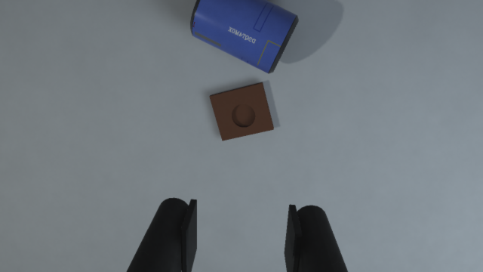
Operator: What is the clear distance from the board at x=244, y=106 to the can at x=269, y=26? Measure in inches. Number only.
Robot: 0.9
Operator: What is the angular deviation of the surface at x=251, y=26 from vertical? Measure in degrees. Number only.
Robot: 82
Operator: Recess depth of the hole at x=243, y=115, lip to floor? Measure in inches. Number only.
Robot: 0.3
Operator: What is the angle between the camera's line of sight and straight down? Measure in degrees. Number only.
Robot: 18
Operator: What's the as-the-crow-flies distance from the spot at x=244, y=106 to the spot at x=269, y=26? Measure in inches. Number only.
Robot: 5.0
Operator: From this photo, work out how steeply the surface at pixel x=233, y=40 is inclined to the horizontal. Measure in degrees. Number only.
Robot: 29
